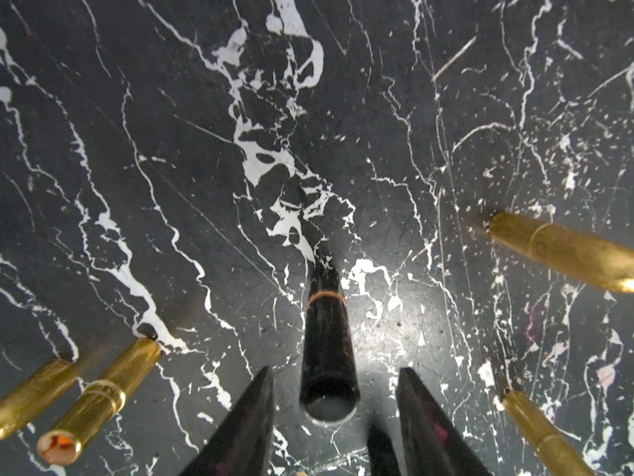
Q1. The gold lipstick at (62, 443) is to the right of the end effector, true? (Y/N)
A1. N

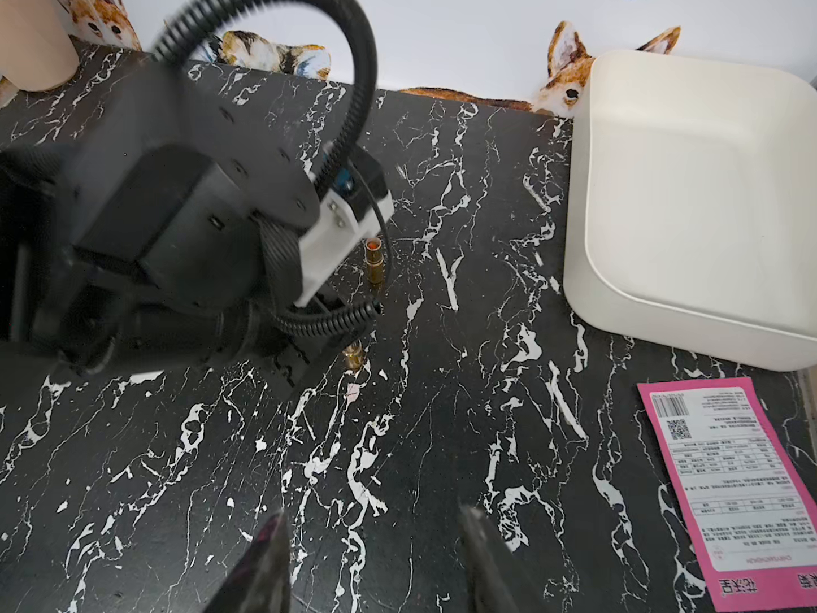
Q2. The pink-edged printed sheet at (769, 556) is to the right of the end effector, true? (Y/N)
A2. Y

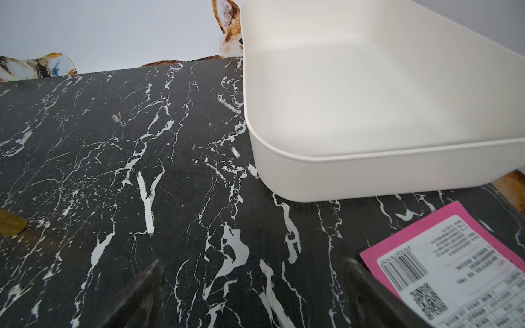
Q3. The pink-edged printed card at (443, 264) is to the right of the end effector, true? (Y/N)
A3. Y

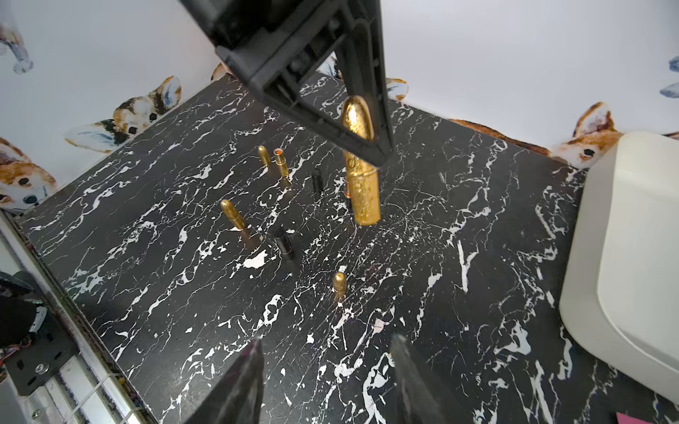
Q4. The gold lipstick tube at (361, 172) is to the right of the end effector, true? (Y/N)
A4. Y

